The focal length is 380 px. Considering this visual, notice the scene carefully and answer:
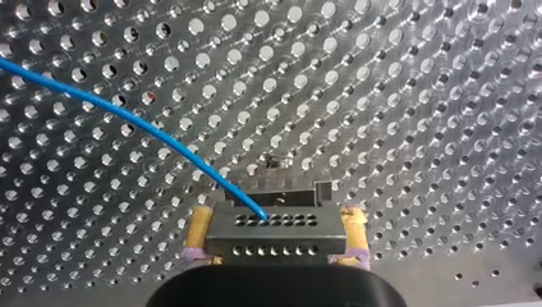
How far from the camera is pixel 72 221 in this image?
0.978 ft

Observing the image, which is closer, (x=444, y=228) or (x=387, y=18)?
(x=387, y=18)

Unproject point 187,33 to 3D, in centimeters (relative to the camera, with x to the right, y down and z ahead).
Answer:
(-5.2, -8.0, 23.8)

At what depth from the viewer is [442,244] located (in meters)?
0.315

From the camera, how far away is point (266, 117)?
0.859 feet

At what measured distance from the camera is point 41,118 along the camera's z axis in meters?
0.260

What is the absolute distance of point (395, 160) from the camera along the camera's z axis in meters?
0.281

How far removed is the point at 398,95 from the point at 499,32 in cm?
7.1

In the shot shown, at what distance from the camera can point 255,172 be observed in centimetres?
28.1

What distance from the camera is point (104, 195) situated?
0.948ft

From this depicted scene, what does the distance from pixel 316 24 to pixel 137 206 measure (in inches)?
7.23

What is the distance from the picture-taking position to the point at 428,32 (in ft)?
0.792

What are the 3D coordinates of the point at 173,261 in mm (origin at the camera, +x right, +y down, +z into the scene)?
(-82, 80, 317)

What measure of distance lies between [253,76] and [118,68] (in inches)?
3.39

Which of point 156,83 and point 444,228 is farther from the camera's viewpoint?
point 444,228

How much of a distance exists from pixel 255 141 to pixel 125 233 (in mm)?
129

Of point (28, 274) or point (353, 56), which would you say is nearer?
point (353, 56)

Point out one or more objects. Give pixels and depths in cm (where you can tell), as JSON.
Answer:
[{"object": "perforated table", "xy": [414, 96], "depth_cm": 26.0}, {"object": "grey connector", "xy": [275, 246]}]
